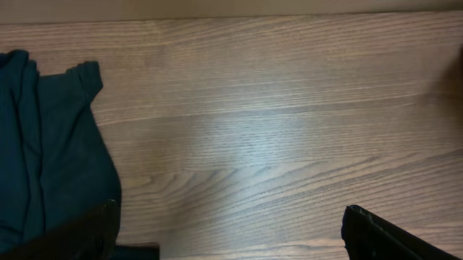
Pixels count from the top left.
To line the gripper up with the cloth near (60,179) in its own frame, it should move 24.8 cm left and 14.0 cm down.
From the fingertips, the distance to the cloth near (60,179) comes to 34.8 cm.
